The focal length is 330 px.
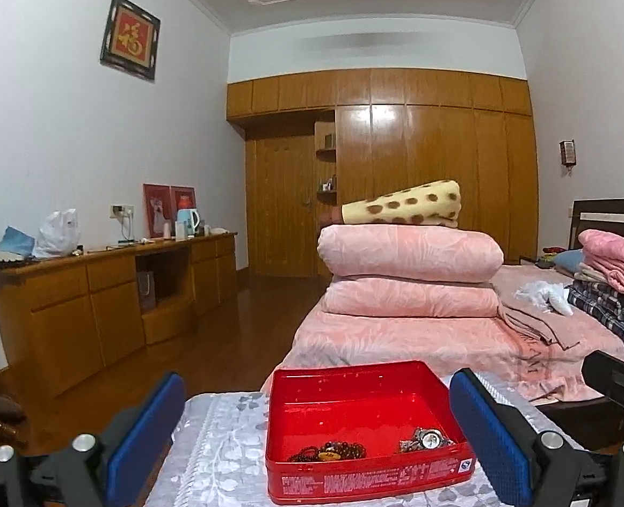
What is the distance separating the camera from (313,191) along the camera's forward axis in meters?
4.057

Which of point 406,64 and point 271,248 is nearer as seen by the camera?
point 406,64

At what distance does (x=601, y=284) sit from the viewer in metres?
0.908

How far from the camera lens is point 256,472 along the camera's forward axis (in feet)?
1.116

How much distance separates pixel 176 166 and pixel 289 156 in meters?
1.658

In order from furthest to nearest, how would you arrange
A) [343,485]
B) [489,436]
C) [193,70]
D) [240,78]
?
[240,78], [193,70], [343,485], [489,436]

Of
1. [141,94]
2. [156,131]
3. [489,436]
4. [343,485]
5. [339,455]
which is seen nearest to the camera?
[489,436]

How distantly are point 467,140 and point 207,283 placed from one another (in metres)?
3.014

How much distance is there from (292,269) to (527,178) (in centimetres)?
309.3

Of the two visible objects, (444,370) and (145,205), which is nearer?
(444,370)

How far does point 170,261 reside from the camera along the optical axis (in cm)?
231.7

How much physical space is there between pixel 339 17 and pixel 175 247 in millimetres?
3357

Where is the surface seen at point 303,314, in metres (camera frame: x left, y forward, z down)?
(0.072, 2.626, 0.492)

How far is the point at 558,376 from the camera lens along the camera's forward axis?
0.766 m

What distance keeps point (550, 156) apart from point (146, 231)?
3959mm

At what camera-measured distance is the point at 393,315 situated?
1.097 m

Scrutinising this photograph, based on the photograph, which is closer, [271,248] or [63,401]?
[63,401]

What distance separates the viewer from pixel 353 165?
3.487m

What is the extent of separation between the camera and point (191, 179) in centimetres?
309.0

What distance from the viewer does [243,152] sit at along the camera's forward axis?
4.230m

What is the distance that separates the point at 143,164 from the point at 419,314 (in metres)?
2.372

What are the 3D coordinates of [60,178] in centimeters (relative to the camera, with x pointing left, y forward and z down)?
(155.0, 156.4, -49.5)

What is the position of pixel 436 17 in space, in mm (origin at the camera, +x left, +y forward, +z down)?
(-1500, 3078, -2942)
